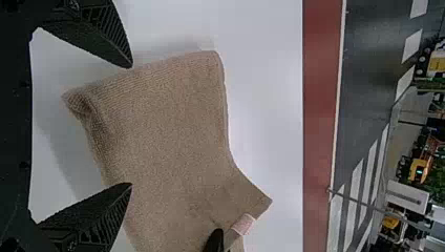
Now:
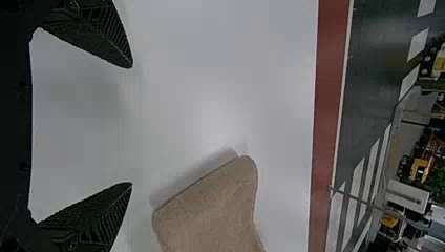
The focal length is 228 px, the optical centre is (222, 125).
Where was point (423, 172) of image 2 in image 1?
[422, 172]
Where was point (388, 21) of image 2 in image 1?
[382, 23]
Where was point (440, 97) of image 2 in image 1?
[436, 96]
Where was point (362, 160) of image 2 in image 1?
[361, 161]
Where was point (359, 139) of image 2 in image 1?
[357, 140]
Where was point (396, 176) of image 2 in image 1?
[395, 177]
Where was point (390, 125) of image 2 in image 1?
[388, 126]
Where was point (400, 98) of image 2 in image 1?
[396, 98]
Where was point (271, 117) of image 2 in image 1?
[256, 117]
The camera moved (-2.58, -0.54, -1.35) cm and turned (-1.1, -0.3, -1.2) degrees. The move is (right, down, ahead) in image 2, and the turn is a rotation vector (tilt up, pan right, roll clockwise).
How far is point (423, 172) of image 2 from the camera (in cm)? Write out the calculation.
Same point in image 1: (422, 172)
Lens distortion: small
Corrected for the turn = (422, 172) rotated by (1.1, 0.3, 1.2) degrees = (422, 172)
Parallax in x = 422 - 423 = -1 px, too small to triangulate
Depth by eye ~ 686.6 cm
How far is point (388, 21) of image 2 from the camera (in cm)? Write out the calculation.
Same point in image 1: (382, 23)
Lens distortion: small
Corrected for the turn = (382, 23) rotated by (1.1, 0.3, 1.2) degrees = (387, 21)
Parallax in x = 387 - 388 = -1 px, too small to triangulate
Depth by eye ~ 342.8 cm
